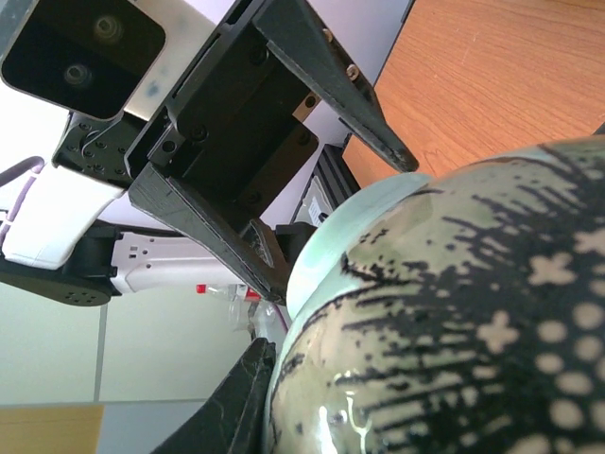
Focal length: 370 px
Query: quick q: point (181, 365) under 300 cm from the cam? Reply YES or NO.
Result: YES
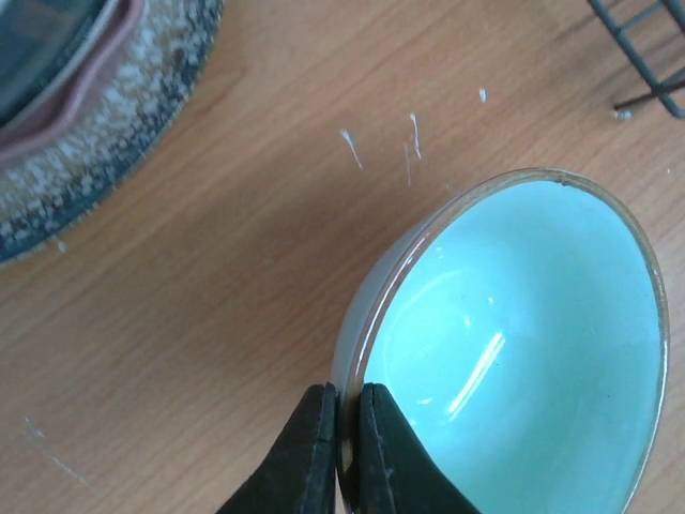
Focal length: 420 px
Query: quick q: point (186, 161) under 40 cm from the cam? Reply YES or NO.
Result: YES
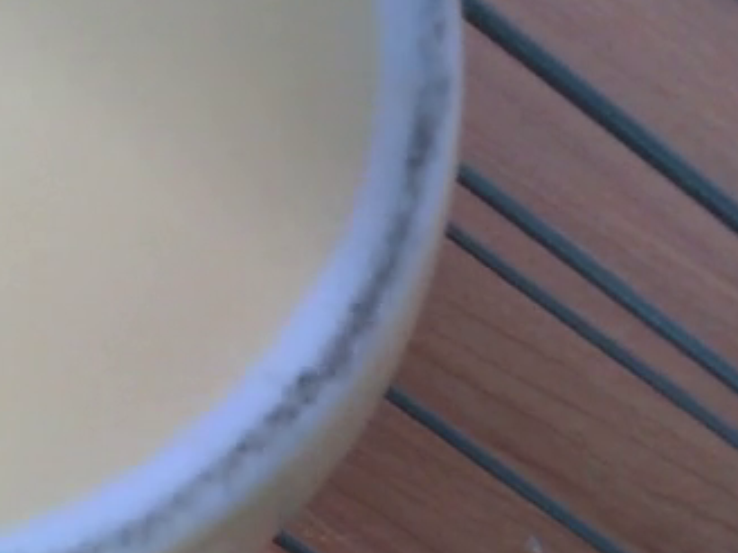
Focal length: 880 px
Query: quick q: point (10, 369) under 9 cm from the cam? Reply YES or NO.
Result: YES
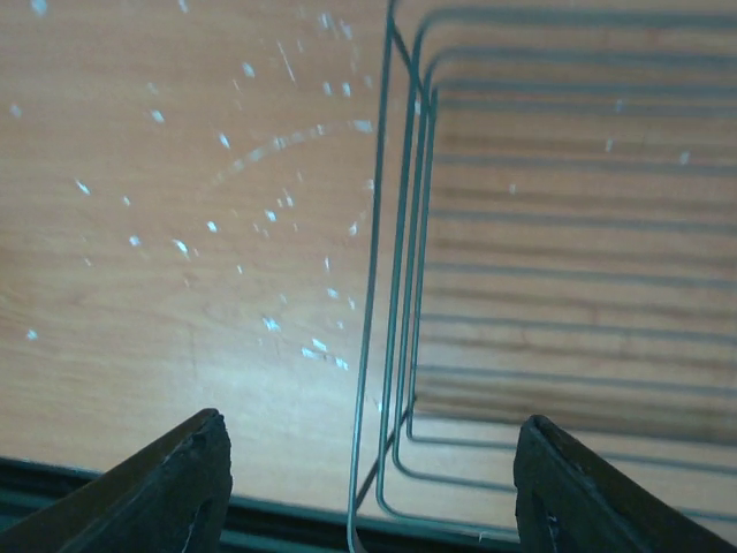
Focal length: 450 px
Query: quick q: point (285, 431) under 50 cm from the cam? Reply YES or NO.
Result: YES
